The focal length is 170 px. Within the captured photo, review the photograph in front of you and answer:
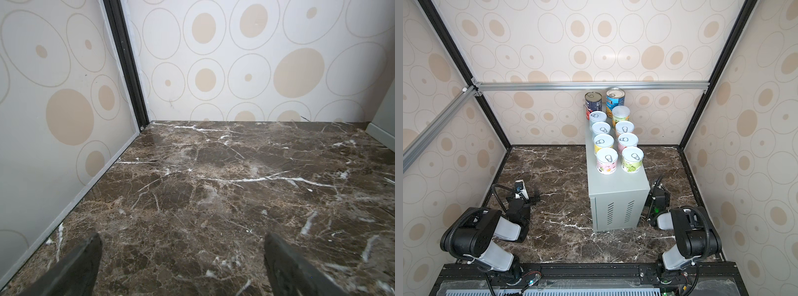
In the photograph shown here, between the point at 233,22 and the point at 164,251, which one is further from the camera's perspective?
the point at 233,22

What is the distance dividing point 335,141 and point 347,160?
5.9 centimetres

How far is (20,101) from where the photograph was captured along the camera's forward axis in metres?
0.23

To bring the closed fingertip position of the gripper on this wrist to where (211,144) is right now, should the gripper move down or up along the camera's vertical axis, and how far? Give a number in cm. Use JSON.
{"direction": "up", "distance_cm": 5.8}

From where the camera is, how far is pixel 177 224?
22.7 centimetres

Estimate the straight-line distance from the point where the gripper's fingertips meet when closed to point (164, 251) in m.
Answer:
0.13

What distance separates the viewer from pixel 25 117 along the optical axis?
0.23m

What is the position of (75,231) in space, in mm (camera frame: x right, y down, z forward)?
(-177, 114, 225)

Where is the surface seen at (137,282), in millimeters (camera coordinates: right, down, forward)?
(-65, 136, 174)

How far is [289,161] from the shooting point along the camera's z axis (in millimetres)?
316

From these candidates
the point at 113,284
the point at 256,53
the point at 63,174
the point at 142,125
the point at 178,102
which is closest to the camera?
the point at 113,284

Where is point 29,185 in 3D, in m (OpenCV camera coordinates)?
(-0.269, 0.056, 0.242)

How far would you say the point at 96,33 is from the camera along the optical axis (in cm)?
36.5

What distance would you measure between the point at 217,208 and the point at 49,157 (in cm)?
30.0

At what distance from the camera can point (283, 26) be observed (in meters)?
0.38

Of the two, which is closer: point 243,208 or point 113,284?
point 113,284

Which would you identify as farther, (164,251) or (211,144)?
(211,144)

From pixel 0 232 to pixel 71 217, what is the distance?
8.7 cm

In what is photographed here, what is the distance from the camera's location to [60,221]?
0.29m

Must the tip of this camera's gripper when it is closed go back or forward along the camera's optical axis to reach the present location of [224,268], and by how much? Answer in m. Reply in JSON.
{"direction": "forward", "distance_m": 0.090}

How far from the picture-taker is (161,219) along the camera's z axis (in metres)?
0.23

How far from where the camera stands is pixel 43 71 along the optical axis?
0.26 m

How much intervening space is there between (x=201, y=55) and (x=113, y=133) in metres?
0.30

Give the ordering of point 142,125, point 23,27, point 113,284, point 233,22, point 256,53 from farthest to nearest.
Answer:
point 142,125, point 256,53, point 233,22, point 23,27, point 113,284

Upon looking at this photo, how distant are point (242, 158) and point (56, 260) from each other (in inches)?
12.66

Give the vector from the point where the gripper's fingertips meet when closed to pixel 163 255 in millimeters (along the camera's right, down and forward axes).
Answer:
(-32, 69, 102)

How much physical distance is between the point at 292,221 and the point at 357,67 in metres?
0.39
